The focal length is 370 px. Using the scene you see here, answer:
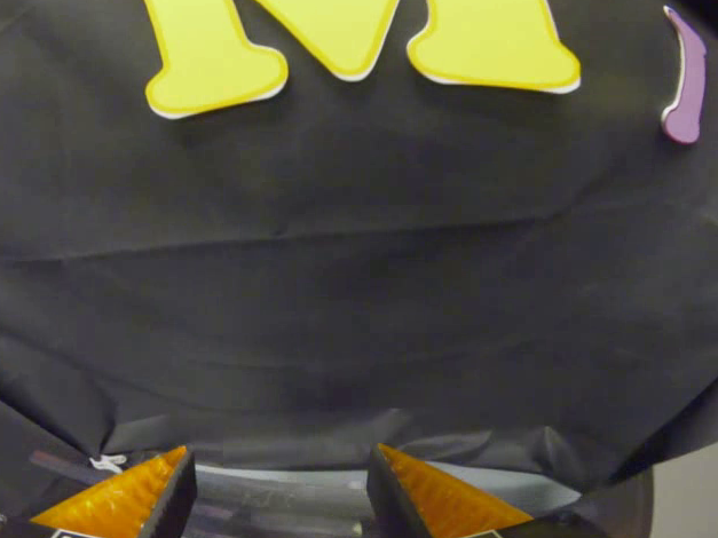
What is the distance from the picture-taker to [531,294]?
0.46 metres

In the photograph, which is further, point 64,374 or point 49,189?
point 64,374

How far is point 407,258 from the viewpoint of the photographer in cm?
41.7

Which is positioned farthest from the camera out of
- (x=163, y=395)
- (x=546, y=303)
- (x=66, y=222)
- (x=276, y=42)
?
(x=163, y=395)

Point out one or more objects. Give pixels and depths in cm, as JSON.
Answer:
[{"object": "black cloth wall", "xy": [290, 271], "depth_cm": 42.7}]

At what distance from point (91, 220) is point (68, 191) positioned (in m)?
0.05

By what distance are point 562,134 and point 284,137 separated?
0.907 ft

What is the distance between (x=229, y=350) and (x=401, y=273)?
29.5 cm

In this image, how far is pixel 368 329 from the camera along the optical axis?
494 millimetres

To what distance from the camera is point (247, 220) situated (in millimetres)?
375

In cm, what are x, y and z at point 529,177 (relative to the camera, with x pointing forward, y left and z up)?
(34.5, -18.2, 11.2)

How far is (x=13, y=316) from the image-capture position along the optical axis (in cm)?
46.5

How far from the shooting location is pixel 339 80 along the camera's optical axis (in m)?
0.28

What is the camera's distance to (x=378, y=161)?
0.33 metres

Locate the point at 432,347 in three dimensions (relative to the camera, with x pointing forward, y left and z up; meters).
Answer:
(0.521, -0.110, -0.127)

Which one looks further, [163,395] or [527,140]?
[163,395]

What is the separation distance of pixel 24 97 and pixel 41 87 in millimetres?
30

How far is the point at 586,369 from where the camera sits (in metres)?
0.58
